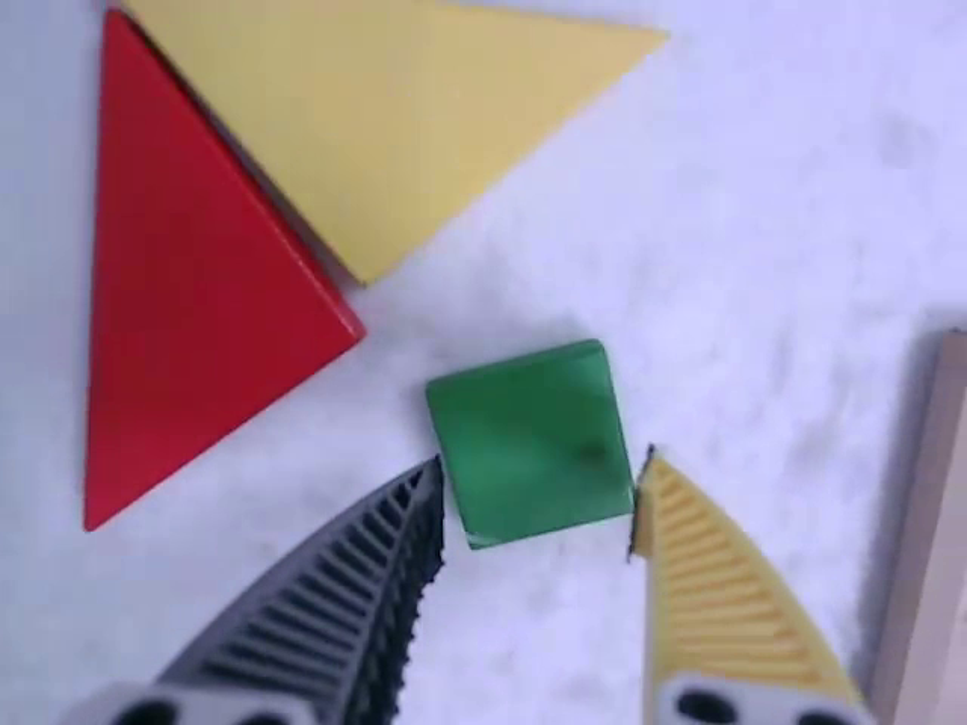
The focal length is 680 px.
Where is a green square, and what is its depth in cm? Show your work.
Position in the image: (529, 438)
Endpoints: (512, 358), (552, 530)
Size in the image = √((552 - 512)² + (530 - 358)²) = 177 px
Physical size ≈ 3.6 cm
Distance = focal length · physical size / size in the image = 680 · 3.6 / 177 = 13.8 cm
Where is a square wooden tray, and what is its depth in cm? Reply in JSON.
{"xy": [925, 561], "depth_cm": 14.2}
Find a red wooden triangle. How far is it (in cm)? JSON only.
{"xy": [198, 289], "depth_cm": 12.5}
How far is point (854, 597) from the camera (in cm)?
15.3
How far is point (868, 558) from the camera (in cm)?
15.1
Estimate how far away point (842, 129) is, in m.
0.130
